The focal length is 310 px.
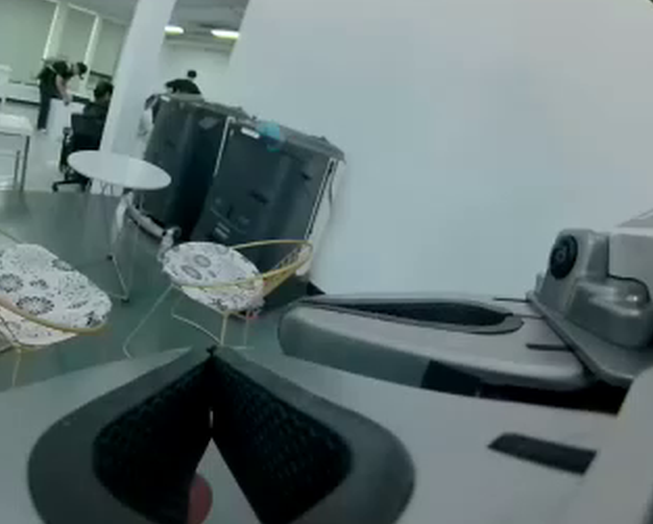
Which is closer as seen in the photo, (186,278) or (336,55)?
(186,278)

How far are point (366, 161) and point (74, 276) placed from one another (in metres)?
1.86

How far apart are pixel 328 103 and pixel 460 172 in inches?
39.99

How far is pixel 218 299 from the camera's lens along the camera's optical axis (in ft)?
3.43

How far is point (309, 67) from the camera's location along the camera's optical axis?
7.094 ft

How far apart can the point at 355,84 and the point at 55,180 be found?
317.9 cm

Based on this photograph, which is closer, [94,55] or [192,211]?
[192,211]

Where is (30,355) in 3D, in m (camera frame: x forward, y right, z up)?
(0.879, -1.085, -0.445)

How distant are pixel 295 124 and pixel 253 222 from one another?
1.10 m

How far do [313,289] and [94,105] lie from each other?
2470 millimetres

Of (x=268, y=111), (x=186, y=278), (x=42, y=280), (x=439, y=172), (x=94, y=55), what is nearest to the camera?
(x=42, y=280)

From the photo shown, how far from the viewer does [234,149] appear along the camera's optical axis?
1.64 m

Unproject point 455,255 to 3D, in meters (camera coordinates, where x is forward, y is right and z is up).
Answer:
(1.991, 0.778, 0.021)

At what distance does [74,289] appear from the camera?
74.4cm

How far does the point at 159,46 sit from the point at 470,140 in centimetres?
237.3

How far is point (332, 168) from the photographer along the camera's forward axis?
1.80 metres

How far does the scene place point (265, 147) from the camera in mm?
1520

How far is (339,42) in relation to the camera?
6.632 feet

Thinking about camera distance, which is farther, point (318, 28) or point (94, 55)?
point (94, 55)

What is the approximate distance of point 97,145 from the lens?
7.348 ft

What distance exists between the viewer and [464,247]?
77.13 inches

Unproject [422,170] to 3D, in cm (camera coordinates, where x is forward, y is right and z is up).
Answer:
(197.8, 61.2, 54.2)

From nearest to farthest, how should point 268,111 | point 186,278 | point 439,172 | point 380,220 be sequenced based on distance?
point 186,278 → point 439,172 → point 380,220 → point 268,111
